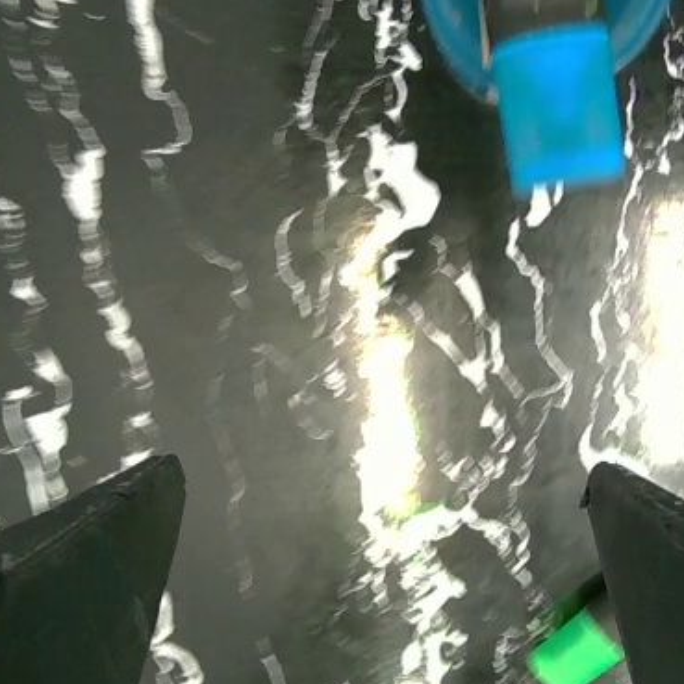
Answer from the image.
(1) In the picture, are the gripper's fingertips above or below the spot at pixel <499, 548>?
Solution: above
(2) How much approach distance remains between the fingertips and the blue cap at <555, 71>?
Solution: 0.074 m
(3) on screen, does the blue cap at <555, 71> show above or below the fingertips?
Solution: above
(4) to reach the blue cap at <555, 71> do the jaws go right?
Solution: yes
